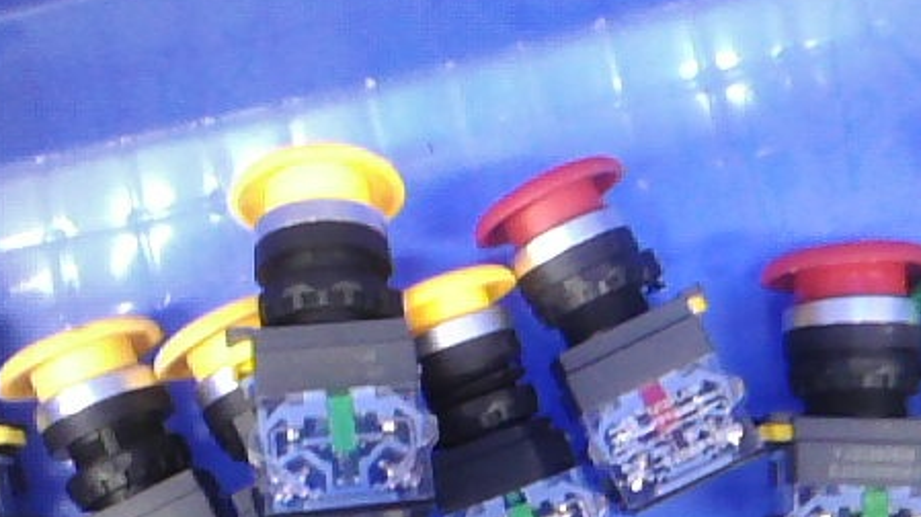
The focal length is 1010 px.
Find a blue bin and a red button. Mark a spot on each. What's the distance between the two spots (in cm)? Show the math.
Blue bin: at (25, 120), depth ≈ 26.5 cm
Red button: at (858, 265), depth ≈ 21.8 cm
Offset across the image ≈ 20.2 cm
Depth offset = 26.5 − 21.8 = 4.7 cm
Straight-line distance = √(offset across the image² + depth offset²) = √(20.2² + 4.7²) = 20.7 cm
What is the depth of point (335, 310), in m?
0.20
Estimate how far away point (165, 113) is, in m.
0.26
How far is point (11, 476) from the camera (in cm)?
23.5
